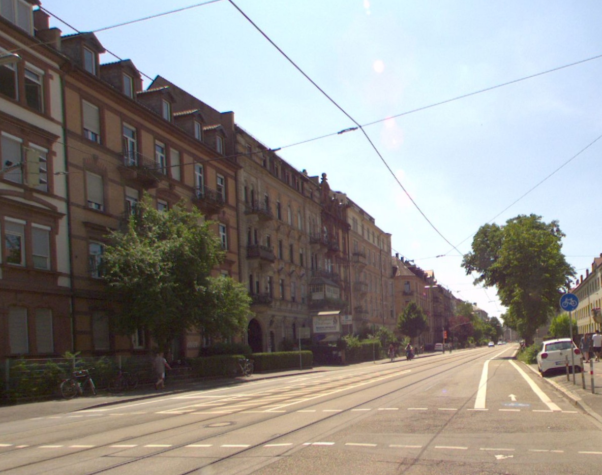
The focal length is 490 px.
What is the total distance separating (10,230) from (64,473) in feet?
67.0

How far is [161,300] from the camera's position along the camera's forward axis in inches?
975

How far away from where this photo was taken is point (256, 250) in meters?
42.1

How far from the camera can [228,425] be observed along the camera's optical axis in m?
10.8

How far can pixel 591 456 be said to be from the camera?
214 inches

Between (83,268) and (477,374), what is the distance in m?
20.3

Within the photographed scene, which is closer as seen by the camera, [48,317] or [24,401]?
[24,401]

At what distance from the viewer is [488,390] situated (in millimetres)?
13796

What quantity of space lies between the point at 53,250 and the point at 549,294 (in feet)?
95.8

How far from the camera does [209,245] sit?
91.4ft

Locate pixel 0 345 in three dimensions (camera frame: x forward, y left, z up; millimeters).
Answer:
(23927, 11975, -4693)

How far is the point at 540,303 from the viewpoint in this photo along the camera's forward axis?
107 feet

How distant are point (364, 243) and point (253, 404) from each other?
189 ft

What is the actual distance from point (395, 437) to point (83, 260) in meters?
24.1

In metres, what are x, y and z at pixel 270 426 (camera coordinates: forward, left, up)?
(10.20, 0.62, -3.84)

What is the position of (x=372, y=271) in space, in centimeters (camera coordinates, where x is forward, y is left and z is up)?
(7378, -1090, -476)

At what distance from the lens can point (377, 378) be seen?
21835 mm

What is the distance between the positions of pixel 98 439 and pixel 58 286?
1771 cm

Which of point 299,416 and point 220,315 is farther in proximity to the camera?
point 220,315

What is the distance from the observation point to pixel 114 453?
28.6 ft

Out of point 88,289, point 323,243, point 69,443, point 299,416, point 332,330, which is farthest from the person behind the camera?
point 323,243

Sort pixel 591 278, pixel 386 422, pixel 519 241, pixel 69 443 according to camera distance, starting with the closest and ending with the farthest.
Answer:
pixel 386 422
pixel 69 443
pixel 519 241
pixel 591 278

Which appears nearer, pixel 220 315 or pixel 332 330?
pixel 220 315
